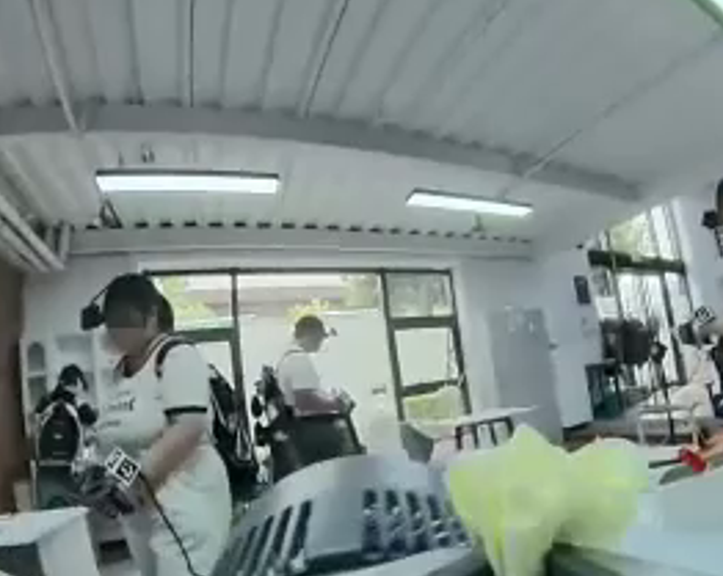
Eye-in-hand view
the spot at pixel (489, 199) depth estimate	3.35 m
the spot at pixel (586, 188) distance from the spot at pixel (492, 15)	2.12 m
range to the spot at pixel (329, 17)	2.06 m
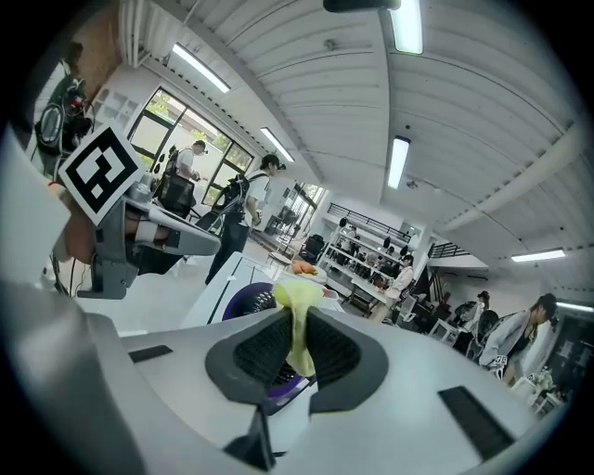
the spot at pixel (227, 283) depth estimate	0.43 m
the spot at pixel (378, 175) distance from the spot at pixel (206, 264)	3.62 m
range to the spot at pixel (381, 274)	2.70 m
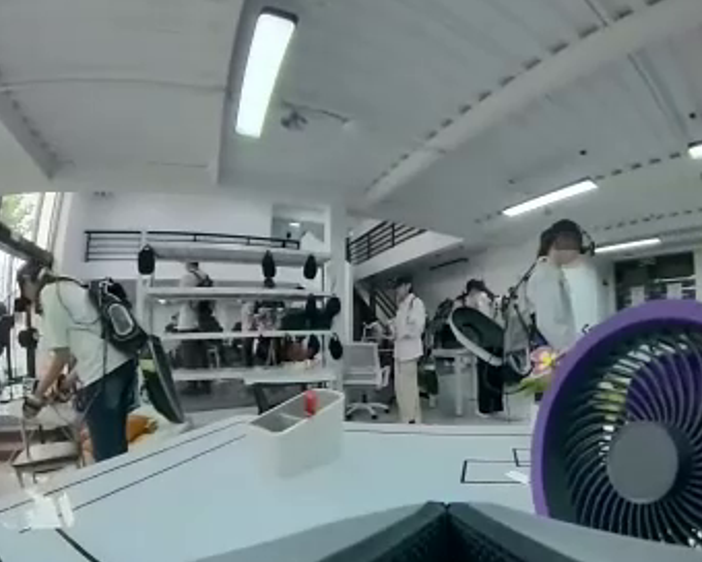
the spot at pixel (428, 205) depth estimate	4.42 m
the spot at pixel (641, 263) distance from the spot at pixel (605, 199)	1.88 m
range to the spot at pixel (349, 211)	4.28 m
